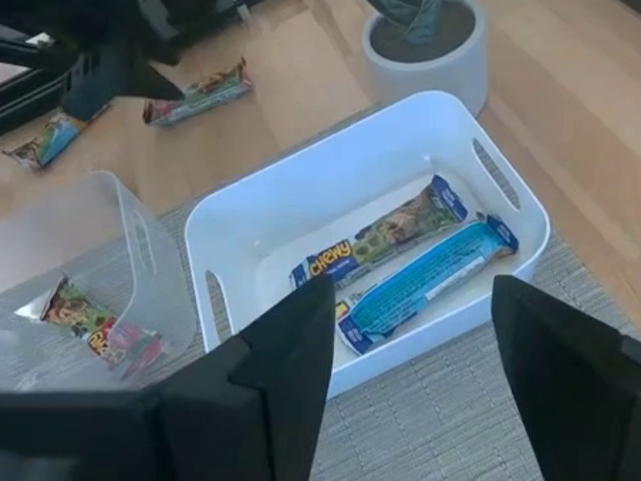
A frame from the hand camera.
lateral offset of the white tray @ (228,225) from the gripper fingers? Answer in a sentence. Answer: To line the gripper up with the white tray @ (228,225), it needs to move 4.5 in to the left.
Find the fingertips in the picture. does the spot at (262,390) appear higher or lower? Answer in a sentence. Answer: In the picture, the spot at (262,390) appears lower than the fingertips.
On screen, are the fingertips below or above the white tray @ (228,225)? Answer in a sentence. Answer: The fingertips appear below the white tray @ (228,225) in the 2D image.
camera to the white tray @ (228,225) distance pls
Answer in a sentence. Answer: The image puts the white tray @ (228,225) at a depth of 12.6 in.
